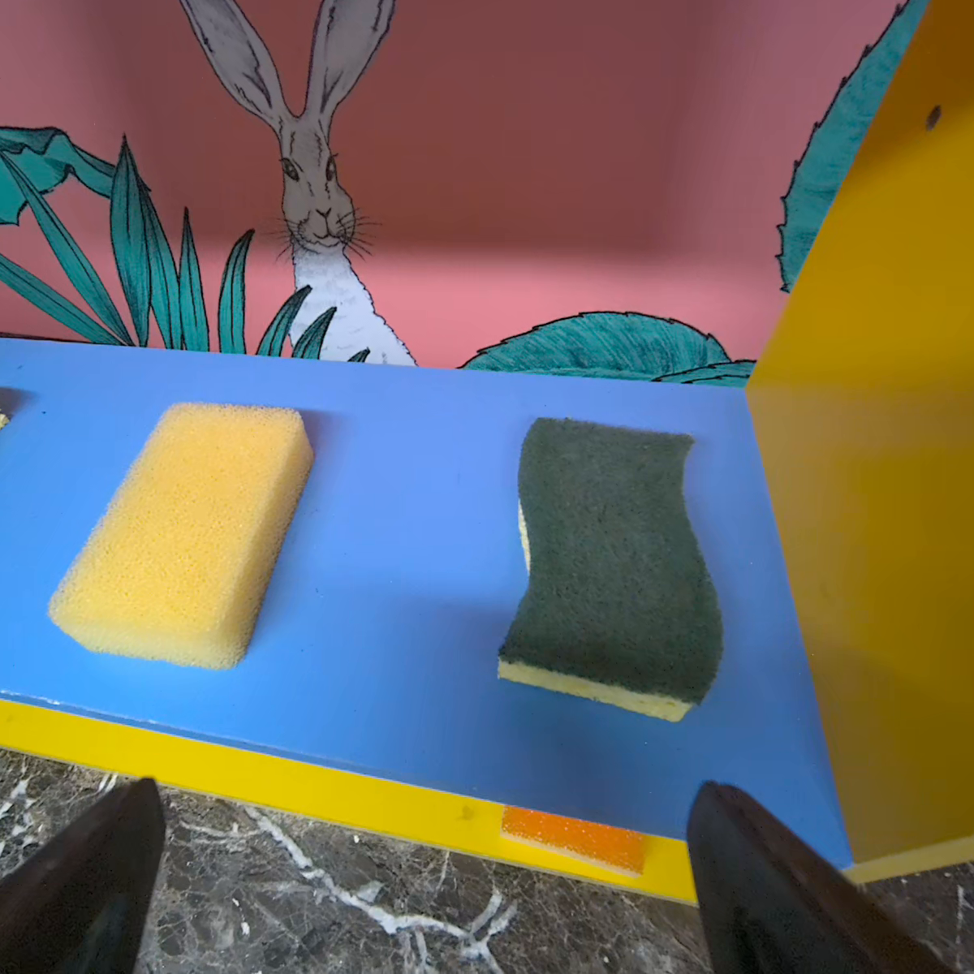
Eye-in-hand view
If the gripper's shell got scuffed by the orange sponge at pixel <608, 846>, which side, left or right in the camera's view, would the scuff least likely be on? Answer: Left.
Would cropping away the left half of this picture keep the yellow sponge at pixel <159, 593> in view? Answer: No.
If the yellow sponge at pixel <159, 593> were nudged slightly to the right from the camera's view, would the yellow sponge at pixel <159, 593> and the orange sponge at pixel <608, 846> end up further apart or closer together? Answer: Closer together.
